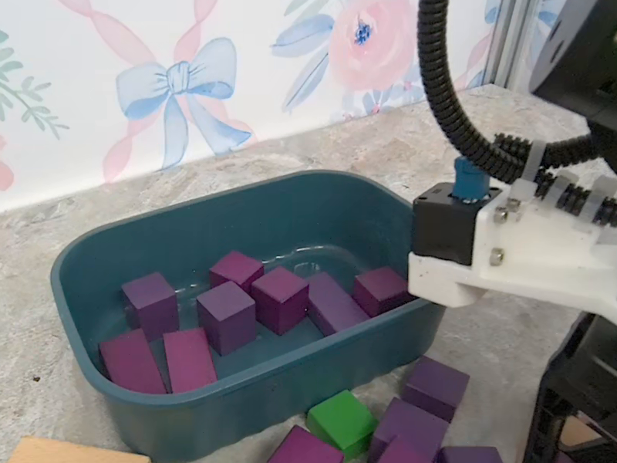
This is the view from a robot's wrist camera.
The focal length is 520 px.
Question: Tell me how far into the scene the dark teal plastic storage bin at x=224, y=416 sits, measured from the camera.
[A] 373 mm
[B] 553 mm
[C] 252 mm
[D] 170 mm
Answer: C

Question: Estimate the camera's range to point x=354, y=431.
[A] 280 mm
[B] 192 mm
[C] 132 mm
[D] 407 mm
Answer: A

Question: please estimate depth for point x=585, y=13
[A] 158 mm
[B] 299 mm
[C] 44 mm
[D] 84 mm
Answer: A

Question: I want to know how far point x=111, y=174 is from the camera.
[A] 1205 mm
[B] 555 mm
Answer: B

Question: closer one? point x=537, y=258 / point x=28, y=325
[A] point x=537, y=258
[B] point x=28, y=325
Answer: A

